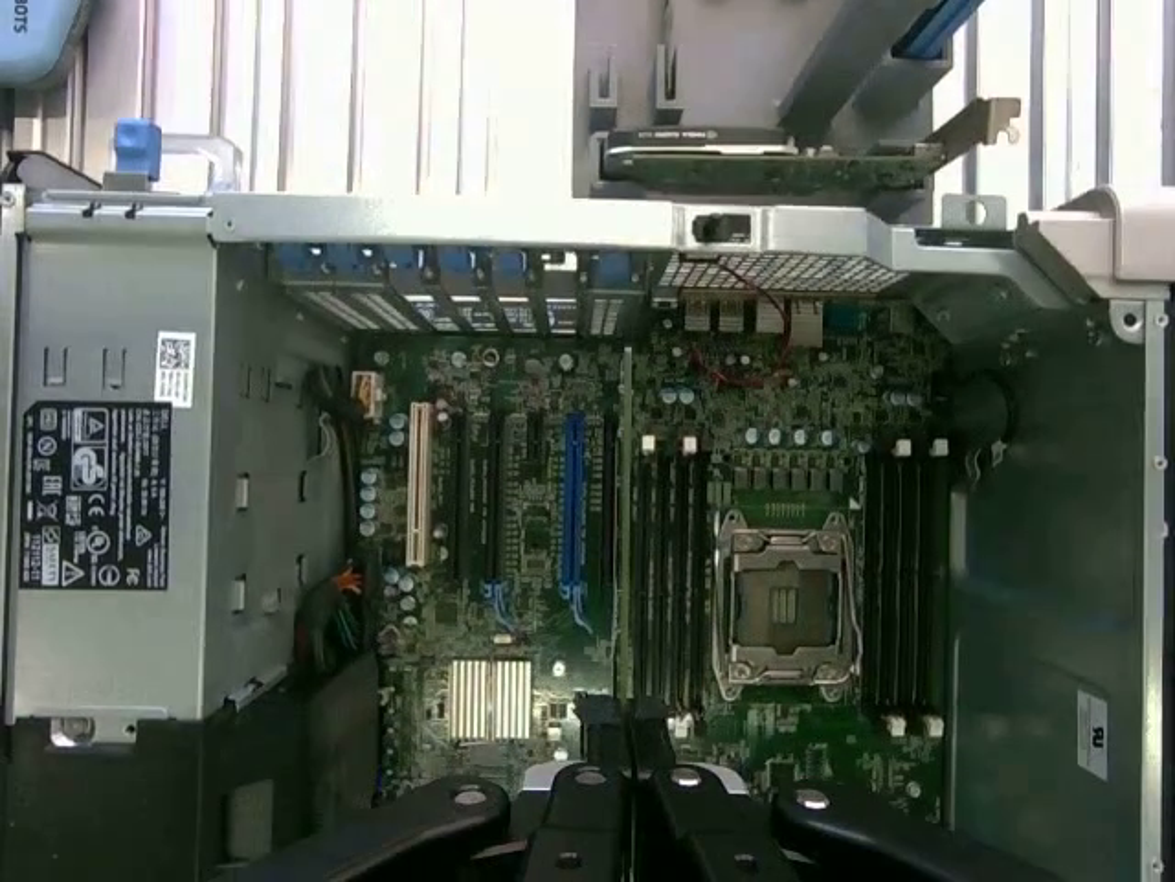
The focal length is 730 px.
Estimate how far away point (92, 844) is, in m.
0.241
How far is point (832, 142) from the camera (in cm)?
41.3
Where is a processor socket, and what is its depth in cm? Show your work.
Location: (784, 607)
Endpoints: (782, 530), (788, 684)
Size in pixels = sqrt((788 - 782)^2 + (684 - 530)^2) = 154 px
True size ≈ 8.3 cm
Depth = focal length * true size / size in pixels = 730 * 8.3 / 154 = 39.3 cm
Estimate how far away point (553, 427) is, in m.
0.394
